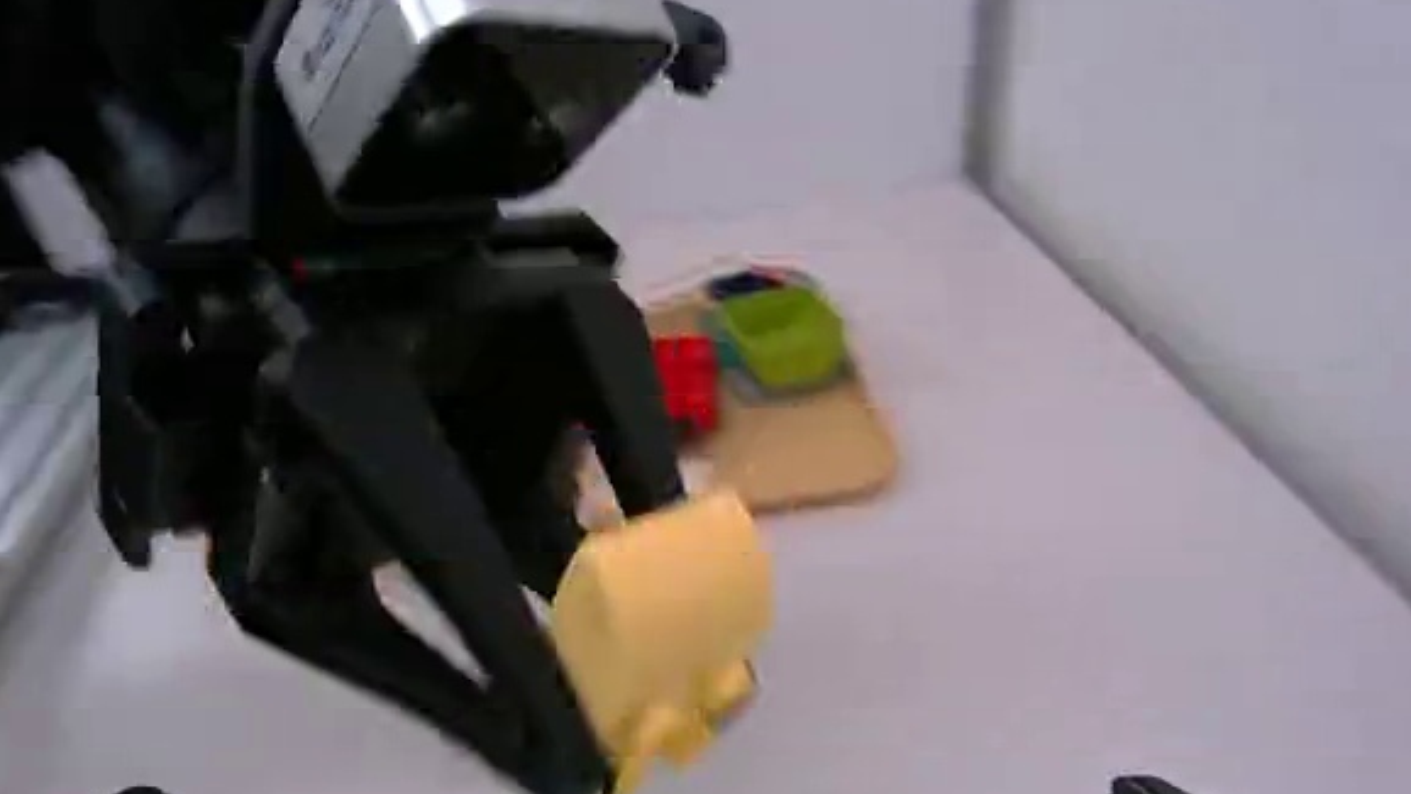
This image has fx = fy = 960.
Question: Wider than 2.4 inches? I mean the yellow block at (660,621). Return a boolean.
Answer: False

